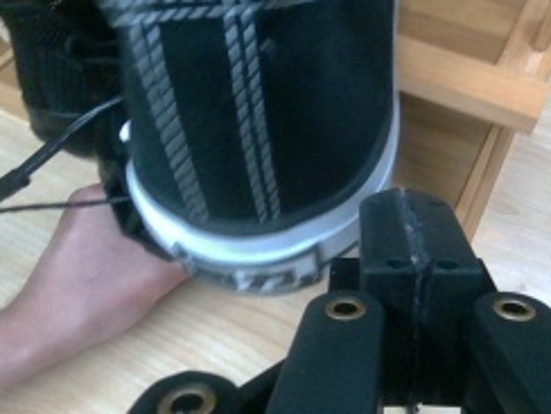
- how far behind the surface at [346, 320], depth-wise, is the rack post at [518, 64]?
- 4.2 inches
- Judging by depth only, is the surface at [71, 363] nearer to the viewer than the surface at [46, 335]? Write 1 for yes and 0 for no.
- 0
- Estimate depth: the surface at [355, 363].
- 2.4 inches
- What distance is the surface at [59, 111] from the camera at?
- 15.1 inches
